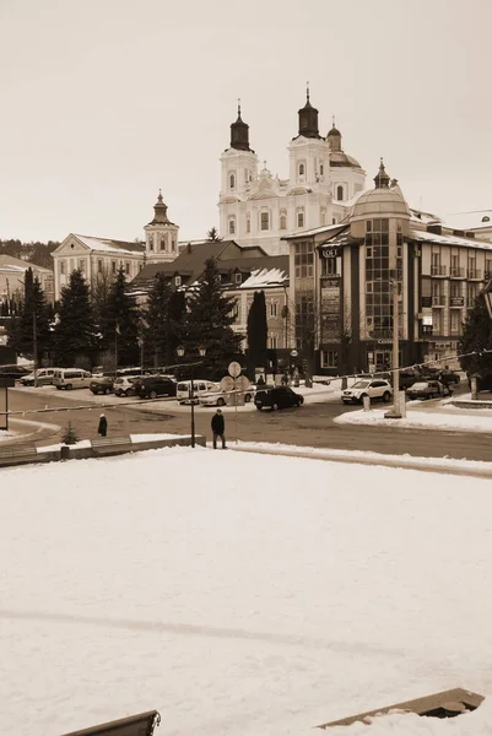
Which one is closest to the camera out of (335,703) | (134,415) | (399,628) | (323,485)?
(335,703)

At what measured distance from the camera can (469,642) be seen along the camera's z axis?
9008 millimetres

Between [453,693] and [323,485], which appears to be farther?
[323,485]

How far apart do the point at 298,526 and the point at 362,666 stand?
5.97 meters

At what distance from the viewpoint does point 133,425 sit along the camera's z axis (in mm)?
36719

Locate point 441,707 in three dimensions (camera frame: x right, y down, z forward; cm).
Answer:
(179, 311, 714)

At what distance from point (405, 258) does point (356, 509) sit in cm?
5267

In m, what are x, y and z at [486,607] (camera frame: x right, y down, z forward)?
(3.13, 3.12, 10.13)

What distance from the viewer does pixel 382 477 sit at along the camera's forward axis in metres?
19.4

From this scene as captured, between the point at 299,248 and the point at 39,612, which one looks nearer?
the point at 39,612

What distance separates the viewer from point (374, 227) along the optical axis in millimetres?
64688

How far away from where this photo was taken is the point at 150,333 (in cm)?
7112

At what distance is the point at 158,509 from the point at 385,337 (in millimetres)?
50684

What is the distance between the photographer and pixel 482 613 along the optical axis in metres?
9.91

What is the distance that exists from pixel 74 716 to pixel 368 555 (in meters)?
6.40

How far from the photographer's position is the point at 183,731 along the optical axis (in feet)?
22.4

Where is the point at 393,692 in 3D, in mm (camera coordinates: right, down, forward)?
(1444, 3183, 7641)

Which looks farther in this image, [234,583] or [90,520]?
[90,520]

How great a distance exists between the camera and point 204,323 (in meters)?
60.5

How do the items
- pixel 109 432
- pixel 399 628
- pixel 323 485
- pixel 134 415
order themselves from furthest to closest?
1. pixel 134 415
2. pixel 109 432
3. pixel 323 485
4. pixel 399 628

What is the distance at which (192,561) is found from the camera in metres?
12.2

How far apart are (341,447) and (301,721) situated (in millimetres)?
20698

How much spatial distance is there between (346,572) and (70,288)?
68.7 m
